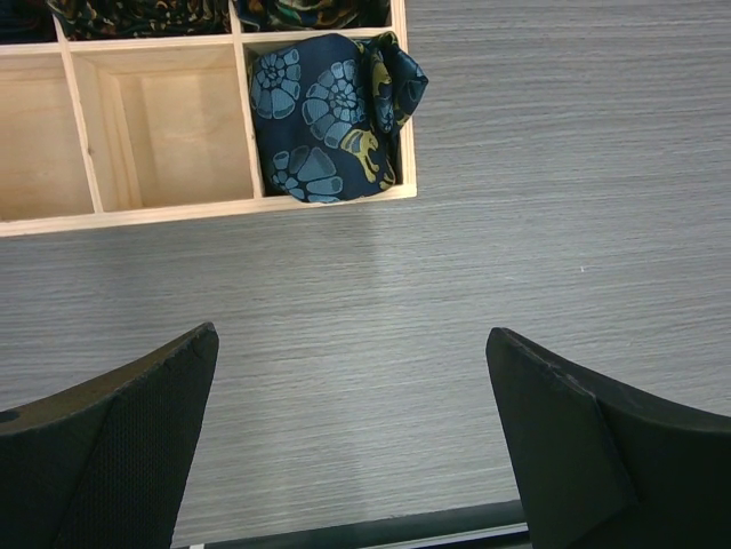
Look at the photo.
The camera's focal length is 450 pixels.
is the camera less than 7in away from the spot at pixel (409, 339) No
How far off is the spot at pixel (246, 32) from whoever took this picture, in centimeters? Its depth is about 21cm.
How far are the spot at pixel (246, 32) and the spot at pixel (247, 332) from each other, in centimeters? Around 17cm.
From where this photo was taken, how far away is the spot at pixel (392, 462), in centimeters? I'd estimate 31cm.
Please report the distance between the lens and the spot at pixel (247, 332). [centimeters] Roughly 28cm from the viewpoint.
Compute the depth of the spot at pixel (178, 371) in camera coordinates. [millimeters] It's about 114mm away.
